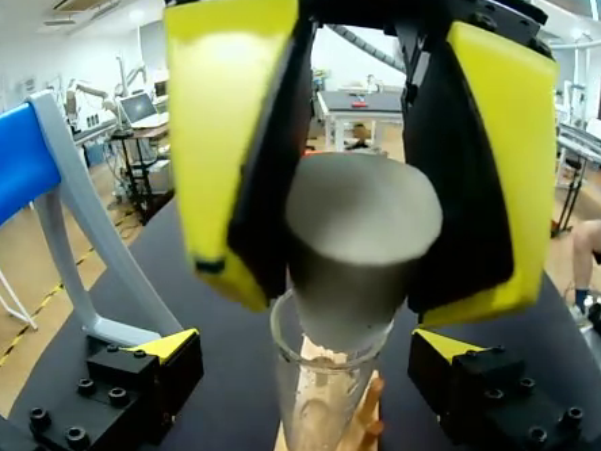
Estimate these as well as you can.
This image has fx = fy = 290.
Need depth of the point at (381, 364) from the camera. Answer in meters. Just the number.
0.25

Tell me the distance from the viewpoint to the point at (138, 18). Answer in meters. Just the number.
3.62

Estimate depth: the point at (387, 42). Answer in meters. Just the number.
4.13

From this vantage point, how far off is the point at (119, 103)? Answer in meters. Just the number.
1.65

The point at (90, 73) — depth? Answer in meters. Just the number.
3.54

How far is the point at (213, 430) from me, looking through this camera? Answer in meters. Just the number.
0.19

